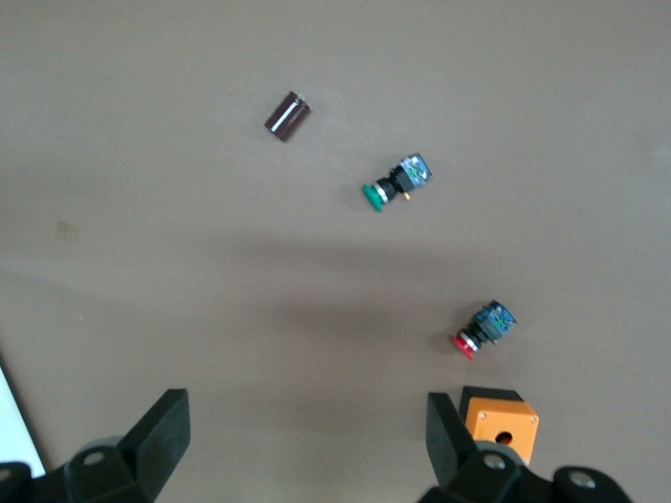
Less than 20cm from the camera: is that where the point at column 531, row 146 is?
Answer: No.
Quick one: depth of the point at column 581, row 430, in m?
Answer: Close to 0.569m.
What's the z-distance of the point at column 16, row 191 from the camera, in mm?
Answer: Its depth is about 509mm.
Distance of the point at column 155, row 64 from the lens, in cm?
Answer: 48.3cm.
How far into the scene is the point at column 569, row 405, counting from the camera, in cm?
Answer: Close to 56.2cm.
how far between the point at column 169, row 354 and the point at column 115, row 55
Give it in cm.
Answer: Close to 38.3cm.
